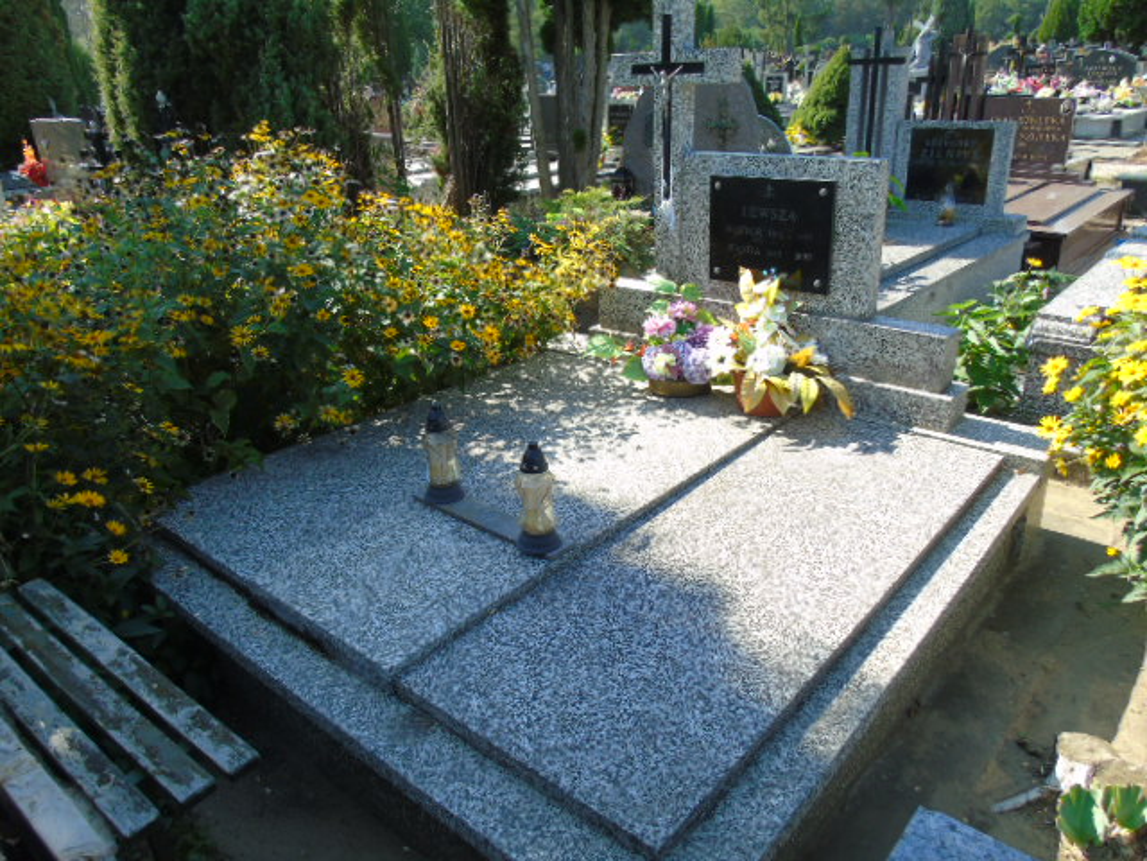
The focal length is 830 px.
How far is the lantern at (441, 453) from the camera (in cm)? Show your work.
Endpoints: (437, 401), (439, 505)
Real size: about 30.9 cm
Size in pixels = sqrt((439 - 437)^2 + (505 - 401)^2) = 104 px
Depth = focal length * real size / size in pixels = 830 * 30.9 / 104 = 246.6 cm
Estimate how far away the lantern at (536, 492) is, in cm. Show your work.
Endpoints: (536, 441), (537, 557)
Real size: about 26.5 cm
Size in pixels = sqrt((537 - 536)^2 + (557 - 441)^2) = 116 px
Depth = focal length * real size / size in pixels = 830 * 26.5 / 116 = 189.6 cm
